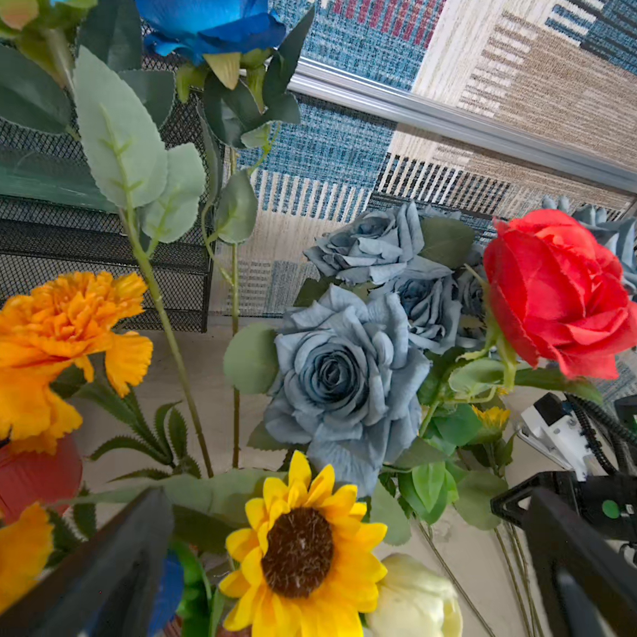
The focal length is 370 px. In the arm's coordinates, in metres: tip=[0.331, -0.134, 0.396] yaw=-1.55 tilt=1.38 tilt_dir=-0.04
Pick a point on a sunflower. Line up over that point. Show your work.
Sunflower: at (306, 548)
Where the gripper would land: (289, 609)
Offset right in the image ≈ 0.003 m
Offset up in the image ≈ 0.019 m
Image right, in the arm's axes = (cos(yaw), sin(yaw)) = (cos(-1.55), sin(-1.55)) = (0.021, -1.000)
Image up, in the arm's axes = (-sin(yaw), cos(yaw)) = (1.000, 0.021)
Move = offset right · image right + offset up · image up = 0.003 · (0.021, -1.000) + 0.019 · (1.000, 0.021) = (0.019, -0.003) m
Goal = tip + move = (0.331, -0.134) + (0.019, -0.003) = (0.350, -0.137) m
Length of the move = √(0.019² + (-0.003)²) = 0.019 m
Lined up already (within 0.02 m)? 0.019 < 0.02, so yes
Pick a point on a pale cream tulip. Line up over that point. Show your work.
Pale cream tulip: at (412, 600)
Where the gripper would land: (289, 609)
Offset right in the image ≈ 0.053 m
Offset up in the image ≈ 0.006 m
Image right, in the arm's axes = (cos(yaw), sin(yaw)) = (cos(-1.55), sin(-1.55)) = (0.021, -1.000)
Image up, in the arm's axes = (-sin(yaw), cos(yaw)) = (1.000, 0.021)
Move = offset right · image right + offset up · image up = 0.053 · (0.021, -1.000) + 0.006 · (1.000, 0.021) = (0.007, -0.053) m
Goal = tip + move = (0.331, -0.134) + (0.007, -0.053) = (0.338, -0.187) m
Length of the move = √(0.007² + (-0.053)²) = 0.053 m
Lined up already (within 0.02 m)? 0.053 ≥ 0.02, so no
